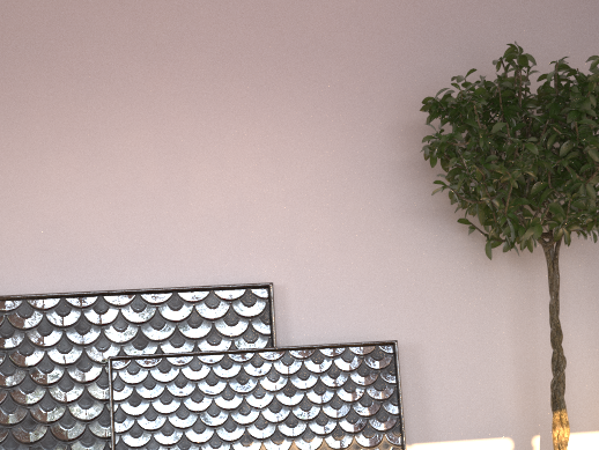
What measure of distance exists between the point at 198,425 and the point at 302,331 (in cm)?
54

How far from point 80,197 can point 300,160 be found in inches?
32.2

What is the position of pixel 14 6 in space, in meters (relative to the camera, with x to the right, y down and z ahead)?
(-1.03, -0.79, 3.68)

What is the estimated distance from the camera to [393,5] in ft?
12.8

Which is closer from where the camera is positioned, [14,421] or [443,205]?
[14,421]

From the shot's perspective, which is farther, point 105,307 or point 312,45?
point 312,45

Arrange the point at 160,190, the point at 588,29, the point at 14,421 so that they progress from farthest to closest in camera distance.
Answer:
the point at 588,29 → the point at 160,190 → the point at 14,421

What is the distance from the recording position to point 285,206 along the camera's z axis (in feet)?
12.4

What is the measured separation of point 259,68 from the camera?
3.81 meters

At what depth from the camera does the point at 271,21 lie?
3831 mm

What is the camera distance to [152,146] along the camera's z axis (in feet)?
12.2

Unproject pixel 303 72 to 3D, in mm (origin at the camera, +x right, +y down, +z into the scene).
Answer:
(13, -567, 3839)

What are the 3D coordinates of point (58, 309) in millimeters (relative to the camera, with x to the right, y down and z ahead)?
(-847, 296, 3552)

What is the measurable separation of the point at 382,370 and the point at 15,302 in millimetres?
1314

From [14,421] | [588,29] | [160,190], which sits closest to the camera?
[14,421]

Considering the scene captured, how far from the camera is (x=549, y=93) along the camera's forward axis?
3.46 meters

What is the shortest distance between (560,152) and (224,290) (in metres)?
1.24

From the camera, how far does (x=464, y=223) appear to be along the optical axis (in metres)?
3.72

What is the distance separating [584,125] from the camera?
330 cm

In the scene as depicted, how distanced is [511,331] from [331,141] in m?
0.99

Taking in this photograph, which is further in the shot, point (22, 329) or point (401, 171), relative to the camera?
point (401, 171)

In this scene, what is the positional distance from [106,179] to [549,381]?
1.83 meters

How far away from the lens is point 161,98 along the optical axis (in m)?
3.74
